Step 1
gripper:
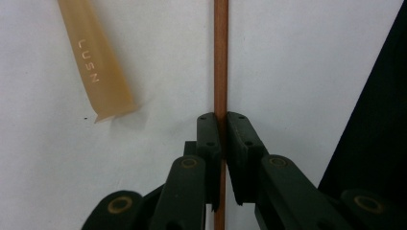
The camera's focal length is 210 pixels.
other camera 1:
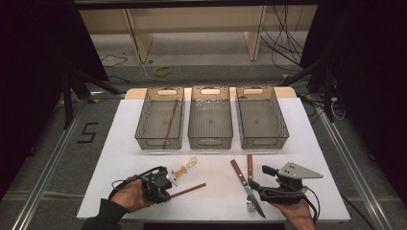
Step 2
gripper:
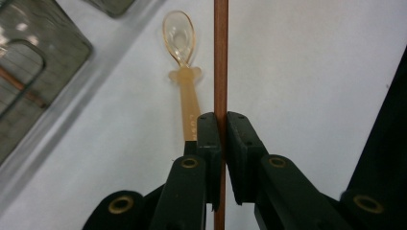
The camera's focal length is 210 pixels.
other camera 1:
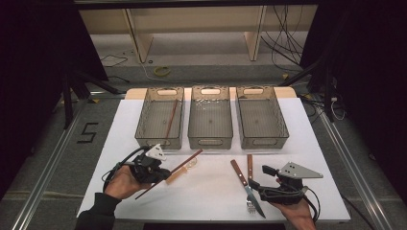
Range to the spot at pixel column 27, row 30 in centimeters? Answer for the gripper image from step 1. ~10.3 centimeters
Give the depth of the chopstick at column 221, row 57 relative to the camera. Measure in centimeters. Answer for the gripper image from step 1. ~10.5 centimeters
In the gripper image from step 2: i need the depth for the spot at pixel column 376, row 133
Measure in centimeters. ~17.7 centimeters
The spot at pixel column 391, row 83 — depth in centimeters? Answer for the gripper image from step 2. ~18.8 centimeters
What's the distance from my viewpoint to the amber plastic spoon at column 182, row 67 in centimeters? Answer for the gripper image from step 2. ~17.7 centimeters
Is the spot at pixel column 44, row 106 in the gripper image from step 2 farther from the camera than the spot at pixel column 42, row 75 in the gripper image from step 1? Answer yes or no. yes
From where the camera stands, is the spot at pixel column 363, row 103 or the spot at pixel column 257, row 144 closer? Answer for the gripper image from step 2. the spot at pixel column 257, row 144
